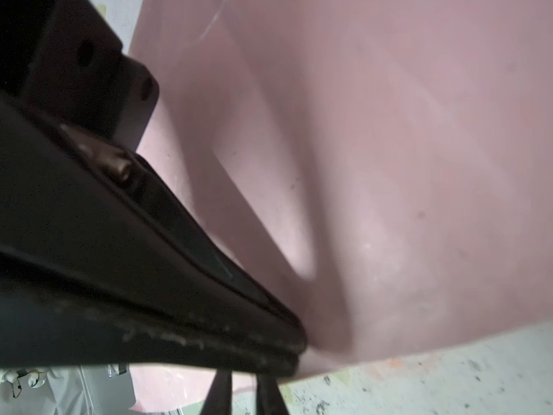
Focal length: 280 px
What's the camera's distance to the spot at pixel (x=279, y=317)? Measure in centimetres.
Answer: 7.4 centimetres
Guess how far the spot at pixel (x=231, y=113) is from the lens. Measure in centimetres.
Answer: 8.3 centimetres
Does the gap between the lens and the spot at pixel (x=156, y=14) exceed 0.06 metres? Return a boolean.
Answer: True
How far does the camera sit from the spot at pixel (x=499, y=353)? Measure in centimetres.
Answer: 11.8 centimetres
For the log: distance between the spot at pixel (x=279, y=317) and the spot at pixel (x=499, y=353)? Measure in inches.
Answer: 3.9 inches
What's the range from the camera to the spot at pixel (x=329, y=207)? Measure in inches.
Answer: 2.6 inches
